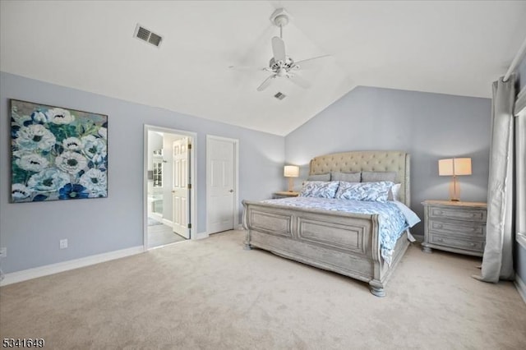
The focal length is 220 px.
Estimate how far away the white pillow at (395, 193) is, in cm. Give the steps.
Edges: (396, 183), (392, 201)
Physical size ≈ 32.8 cm
Size in pixels = √((396 - 392)² + (201 - 183)²) = 18 px
Depth = focal length · physical size / size in pixels = 220 · 32.8 / 18 = 400.9 cm
